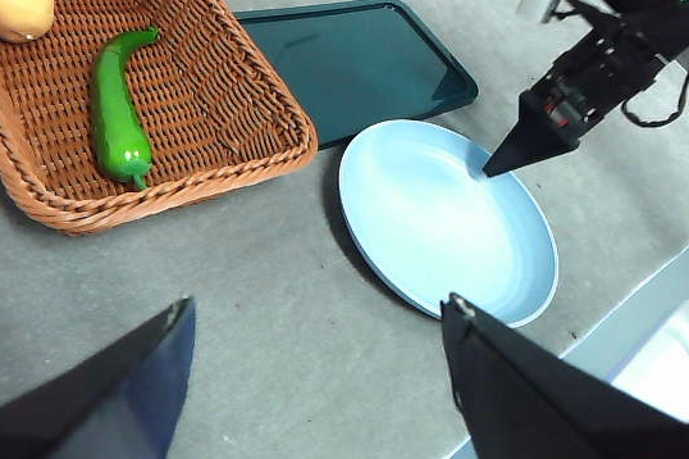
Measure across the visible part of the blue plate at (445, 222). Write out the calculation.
True size ≈ 19.6 cm
Edge pixels: (349, 143), (543, 311)
Size in the image = √((543 − 349)² + (311 − 143)²) = 257 px
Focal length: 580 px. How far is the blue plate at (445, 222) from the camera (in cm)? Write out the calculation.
Depth = focal length × true size / size in the image = 580 × 19.6 / 257 = 44.2 cm
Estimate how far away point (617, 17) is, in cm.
41.2
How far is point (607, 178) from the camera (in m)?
0.628
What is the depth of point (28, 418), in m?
0.080
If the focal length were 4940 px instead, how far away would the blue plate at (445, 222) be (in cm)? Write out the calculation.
Depth = focal length × true size / size in the image = 4940 × 19.6 / 257 = 376.7 cm
